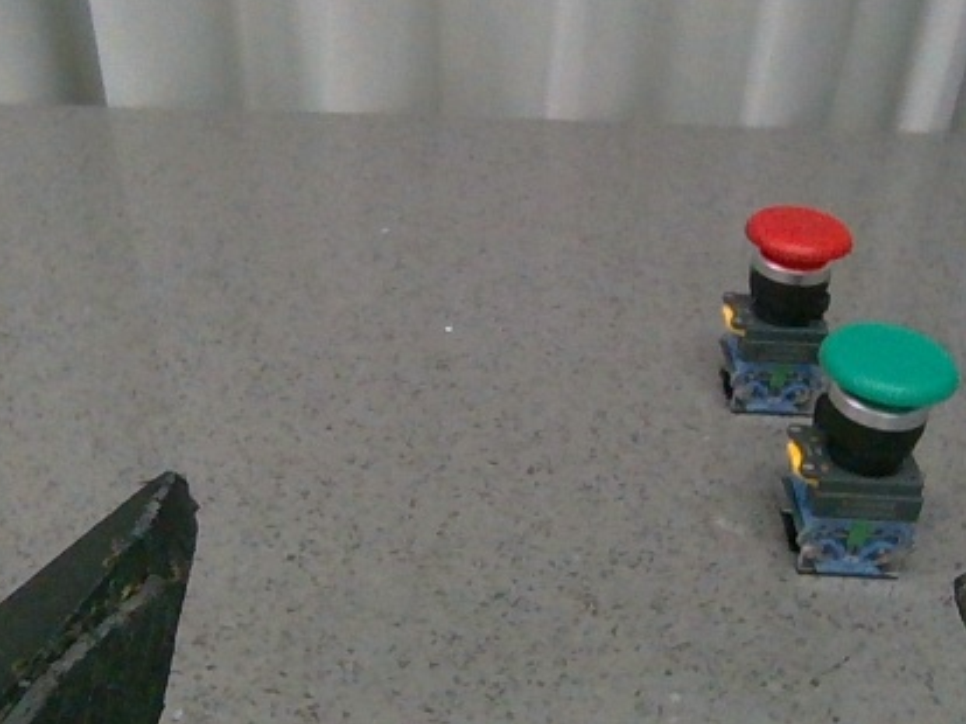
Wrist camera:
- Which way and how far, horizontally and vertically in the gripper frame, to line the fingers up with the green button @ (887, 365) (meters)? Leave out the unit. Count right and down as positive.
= (0.106, 0.080)
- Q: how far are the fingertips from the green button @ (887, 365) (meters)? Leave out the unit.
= 0.193
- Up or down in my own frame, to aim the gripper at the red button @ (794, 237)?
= down
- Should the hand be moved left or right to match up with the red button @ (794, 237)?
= right
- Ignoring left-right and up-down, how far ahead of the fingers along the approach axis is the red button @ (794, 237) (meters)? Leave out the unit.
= 0.223
